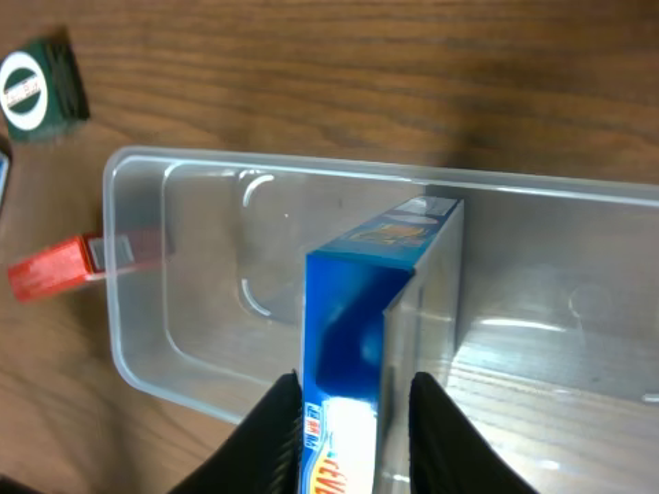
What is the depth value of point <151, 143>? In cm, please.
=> It's 34.3 cm away.
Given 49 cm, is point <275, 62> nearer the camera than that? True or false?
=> true
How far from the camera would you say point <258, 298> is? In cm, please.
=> Maybe 32.7 cm.
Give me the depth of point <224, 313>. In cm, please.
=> Somewhere near 34.4 cm.
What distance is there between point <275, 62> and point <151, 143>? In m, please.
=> Roughly 0.120 m.
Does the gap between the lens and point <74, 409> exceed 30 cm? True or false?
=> true
